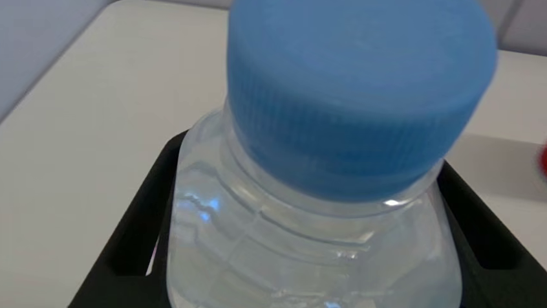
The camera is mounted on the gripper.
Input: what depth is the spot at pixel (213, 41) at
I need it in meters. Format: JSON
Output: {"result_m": 0.409}
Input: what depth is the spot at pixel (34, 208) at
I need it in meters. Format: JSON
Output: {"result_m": 0.276}
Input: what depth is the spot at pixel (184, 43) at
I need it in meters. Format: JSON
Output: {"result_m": 0.404}
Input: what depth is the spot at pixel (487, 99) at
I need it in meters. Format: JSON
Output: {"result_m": 0.363}
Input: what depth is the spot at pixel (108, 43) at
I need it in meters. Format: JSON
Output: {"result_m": 0.402}
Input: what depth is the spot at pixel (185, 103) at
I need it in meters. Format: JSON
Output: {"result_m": 0.349}
